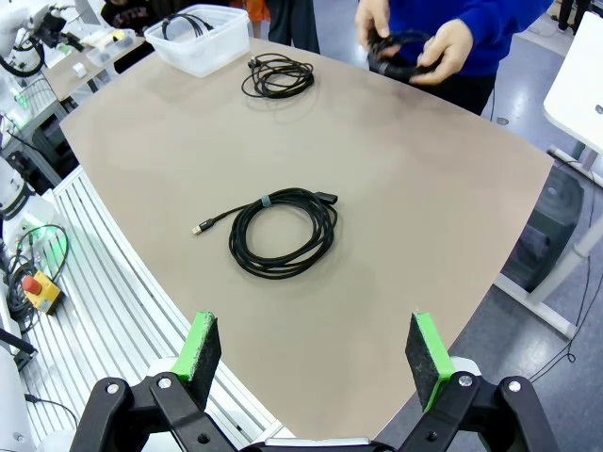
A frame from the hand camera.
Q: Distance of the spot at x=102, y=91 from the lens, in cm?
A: ~91.7 centimetres.
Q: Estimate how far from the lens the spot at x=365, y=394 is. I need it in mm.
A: ~352 millimetres.
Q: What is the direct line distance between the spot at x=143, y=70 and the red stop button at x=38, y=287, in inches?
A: ~28.6 inches.
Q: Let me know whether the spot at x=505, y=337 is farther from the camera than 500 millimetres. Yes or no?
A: Yes.
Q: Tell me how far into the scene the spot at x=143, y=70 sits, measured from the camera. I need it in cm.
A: ~92.3 centimetres.
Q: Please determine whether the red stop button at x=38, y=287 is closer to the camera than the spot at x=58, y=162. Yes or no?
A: Yes.
